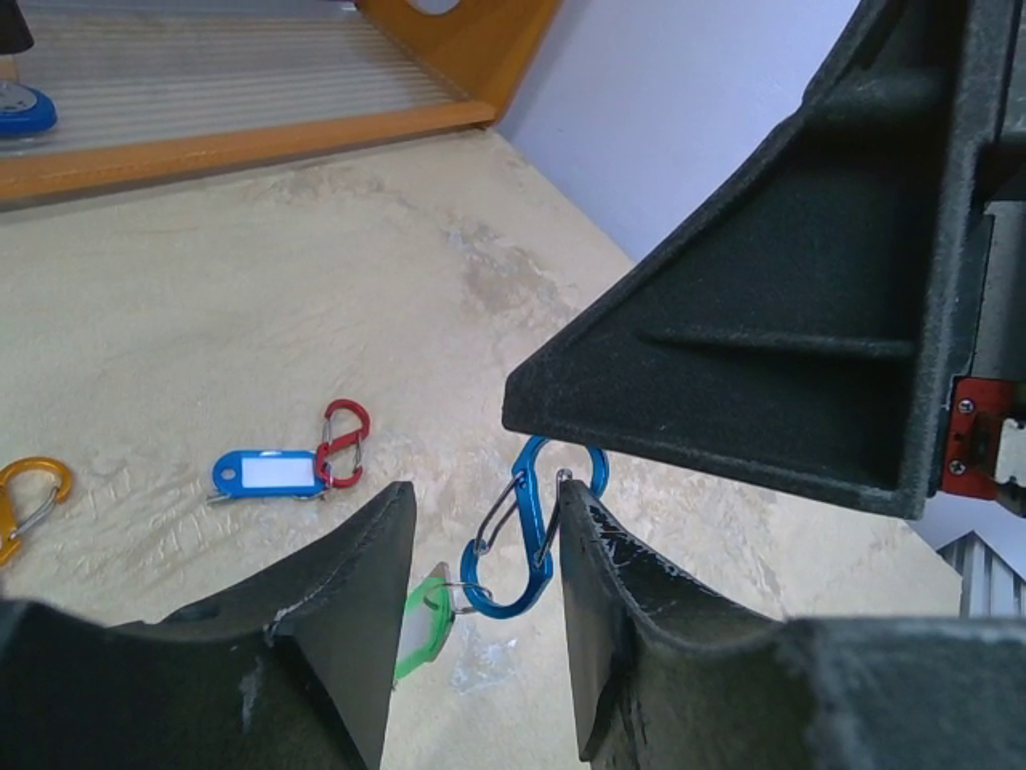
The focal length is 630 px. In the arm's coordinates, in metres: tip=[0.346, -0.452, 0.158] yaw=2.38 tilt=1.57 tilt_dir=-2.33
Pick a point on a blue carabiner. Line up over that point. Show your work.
Blue carabiner: at (525, 480)
Spot straight below the gripper: (486, 495)
Error right in the image ~ 0.008 m
Error up in the image ~ 0.003 m
Image right, in the arm's axes = (cos(yaw), sin(yaw)) = (cos(2.38), sin(2.38)) = (-0.724, 0.690)
Image up, in the arm's axes = (-sin(yaw), cos(yaw)) = (-0.690, -0.724)
Move = error right * image right + error up * image up = 0.008 * (-0.724, 0.690) + 0.003 * (-0.690, -0.724) = (-0.008, 0.003) m
Goal = tip + move = (0.346, -0.452) + (-0.008, 0.003) = (0.338, -0.449) m
Length of the move = sqrt((-0.008)**2 + 0.003**2) = 0.009 m
Lined up to begin with (within 0.02 m)? 0.009 < 0.02, so yes
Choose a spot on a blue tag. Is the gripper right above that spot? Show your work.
Blue tag: at (247, 472)
Spot straight below the gripper: (486, 495)
Error right in the image ~ -0.057 m
Error up in the image ~ 0.074 m
Image right, in the arm's axes = (cos(yaw), sin(yaw)) = (cos(2.38), sin(2.38)) = (-0.724, 0.690)
Image up, in the arm's axes = (-sin(yaw), cos(yaw)) = (-0.690, -0.724)
Move = error right * image right + error up * image up = -0.057 * (-0.724, 0.690) + 0.074 * (-0.690, -0.724) = (-0.010, -0.093) m
Goal = tip + move = (0.346, -0.452) + (-0.010, -0.093) = (0.336, -0.545) m
Length of the move = sqrt((-0.010)**2 + (-0.093)**2) = 0.094 m
Lined up (within 0.02 m)? 0.094 >= 0.02, so no
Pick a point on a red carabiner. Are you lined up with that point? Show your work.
Red carabiner: at (350, 440)
Spot straight below the gripper: (486, 495)
Error right in the image ~ -0.017 m
Error up in the image ~ 0.104 m
Image right, in the arm's axes = (cos(yaw), sin(yaw)) = (cos(2.38), sin(2.38)) = (-0.724, 0.690)
Image up, in the arm's axes = (-sin(yaw), cos(yaw)) = (-0.690, -0.724)
Move = error right * image right + error up * image up = -0.017 * (-0.724, 0.690) + 0.104 * (-0.690, -0.724) = (-0.059, -0.087) m
Goal = tip + move = (0.346, -0.452) + (-0.059, -0.087) = (0.287, -0.539) m
Length of the move = sqrt((-0.059)**2 + (-0.087)**2) = 0.105 m
Lined up (within 0.02 m)? 0.105 >= 0.02, so no
